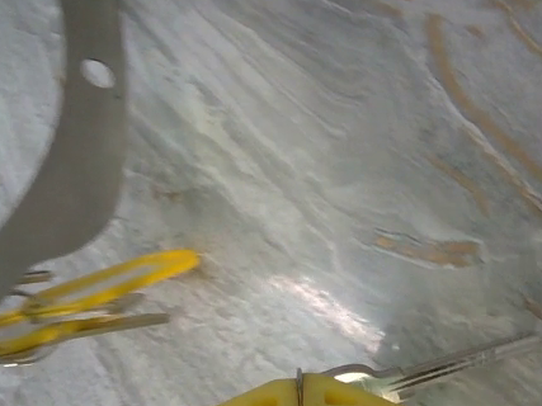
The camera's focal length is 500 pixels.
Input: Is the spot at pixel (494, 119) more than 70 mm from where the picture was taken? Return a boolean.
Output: true
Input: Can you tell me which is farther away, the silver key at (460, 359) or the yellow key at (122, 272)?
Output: the yellow key
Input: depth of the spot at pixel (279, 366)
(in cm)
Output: 13.2 cm
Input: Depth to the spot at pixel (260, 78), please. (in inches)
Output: 5.2 in
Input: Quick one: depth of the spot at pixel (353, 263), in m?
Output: 0.118 m
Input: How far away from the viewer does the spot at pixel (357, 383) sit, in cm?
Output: 11.9 cm
